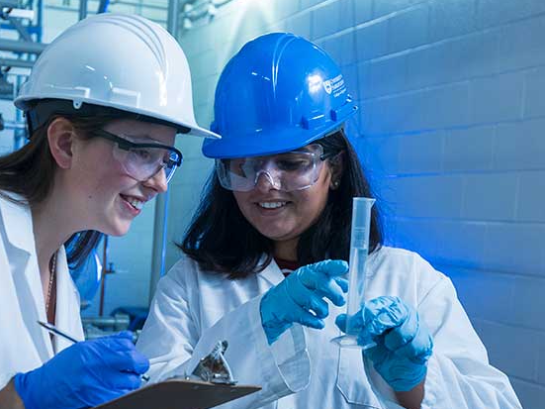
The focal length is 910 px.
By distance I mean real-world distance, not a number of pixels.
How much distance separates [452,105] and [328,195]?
3.44ft

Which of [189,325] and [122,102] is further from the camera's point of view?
[189,325]

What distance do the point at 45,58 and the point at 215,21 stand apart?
12.2 feet

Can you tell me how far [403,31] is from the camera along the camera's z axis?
10.8 ft

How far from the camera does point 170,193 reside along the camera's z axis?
563 cm

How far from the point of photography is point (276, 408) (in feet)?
5.83

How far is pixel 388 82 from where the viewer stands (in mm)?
3371

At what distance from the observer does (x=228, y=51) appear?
4993 millimetres

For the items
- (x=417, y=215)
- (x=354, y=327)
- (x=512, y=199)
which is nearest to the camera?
(x=354, y=327)

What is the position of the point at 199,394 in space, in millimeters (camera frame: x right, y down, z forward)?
(-91, 235, 1106)

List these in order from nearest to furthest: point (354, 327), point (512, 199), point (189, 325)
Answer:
point (354, 327) < point (189, 325) < point (512, 199)

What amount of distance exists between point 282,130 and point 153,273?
207cm

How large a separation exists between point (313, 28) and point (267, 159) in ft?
7.26

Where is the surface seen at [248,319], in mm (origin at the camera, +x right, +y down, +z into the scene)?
(-46, 221, 1734)

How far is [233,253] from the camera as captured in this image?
2055 mm

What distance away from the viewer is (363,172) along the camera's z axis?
212cm

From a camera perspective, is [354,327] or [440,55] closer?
[354,327]

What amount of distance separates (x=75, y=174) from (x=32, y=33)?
4104 millimetres

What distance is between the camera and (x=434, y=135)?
120 inches

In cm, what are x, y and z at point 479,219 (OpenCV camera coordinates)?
(63, 5, 279)

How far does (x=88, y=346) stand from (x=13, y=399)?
0.13m

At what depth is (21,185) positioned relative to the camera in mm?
1565

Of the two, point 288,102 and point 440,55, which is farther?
point 440,55
